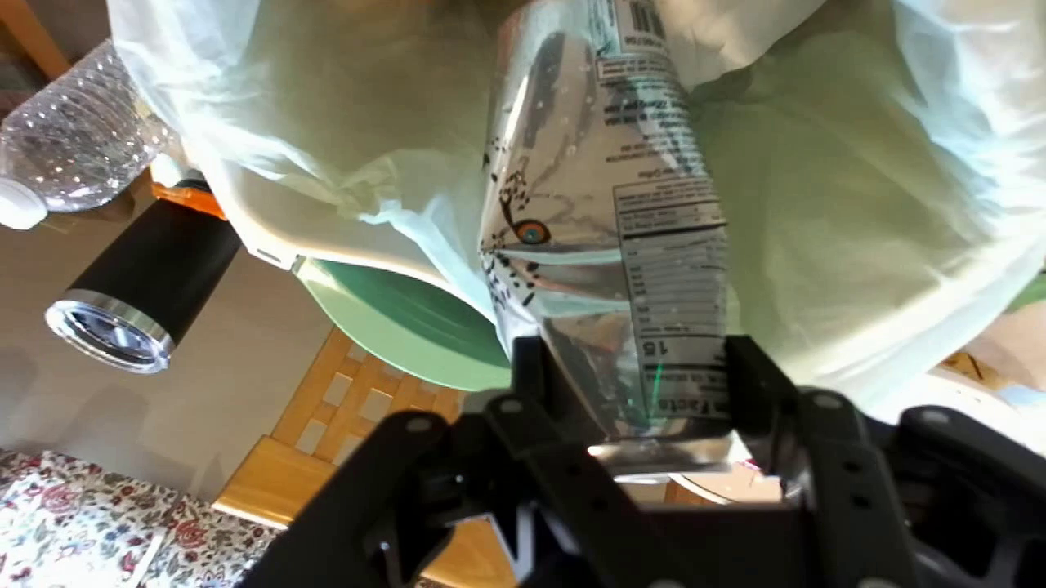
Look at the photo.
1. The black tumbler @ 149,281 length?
0.148 m.
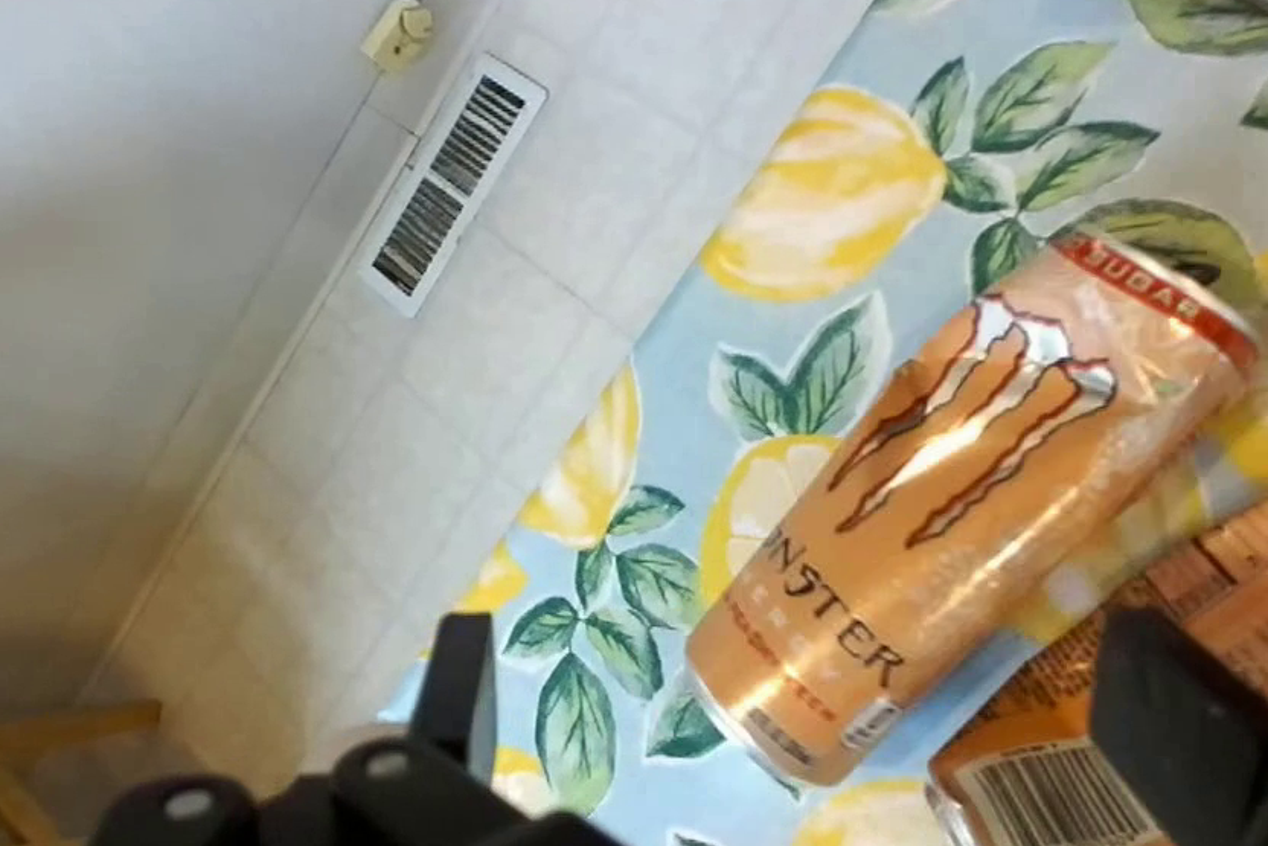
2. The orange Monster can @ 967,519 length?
0.146 m.
